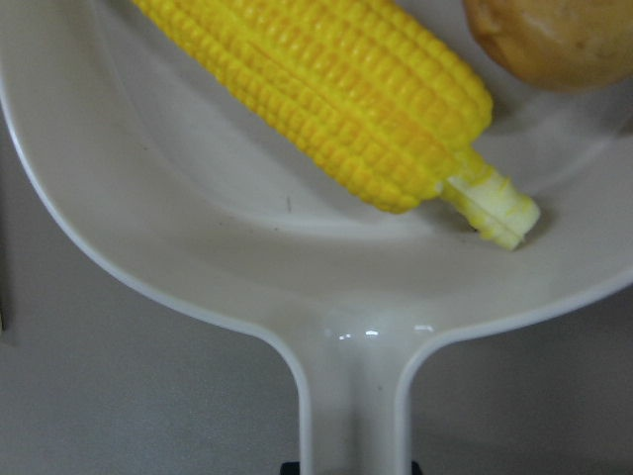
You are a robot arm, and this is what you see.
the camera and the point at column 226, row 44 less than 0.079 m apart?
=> No.
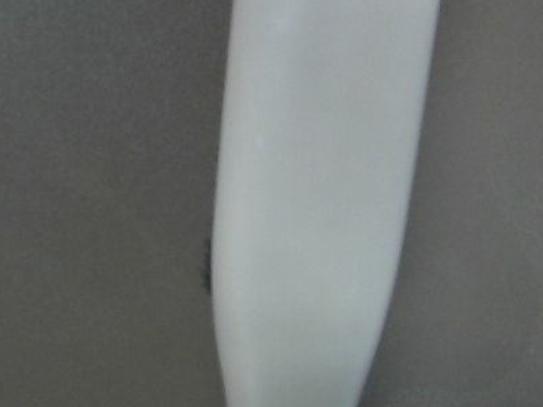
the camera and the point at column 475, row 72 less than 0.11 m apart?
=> No.
